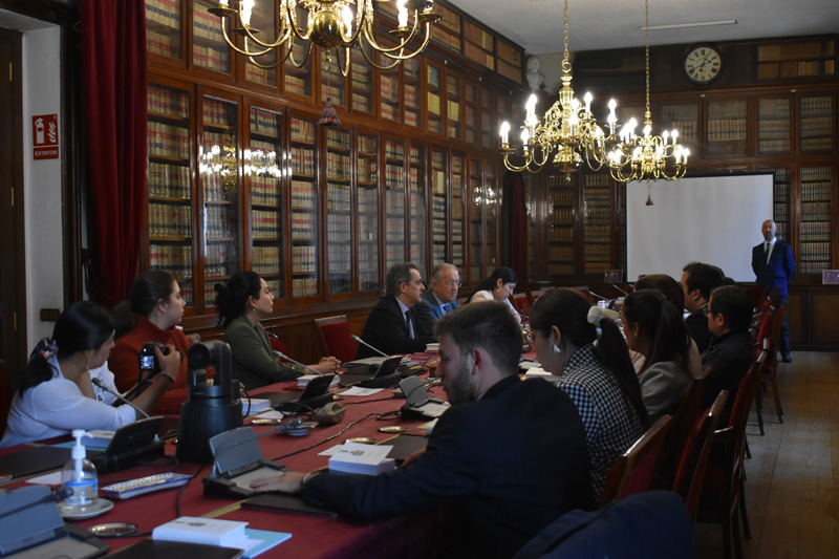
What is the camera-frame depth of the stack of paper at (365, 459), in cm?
198.4
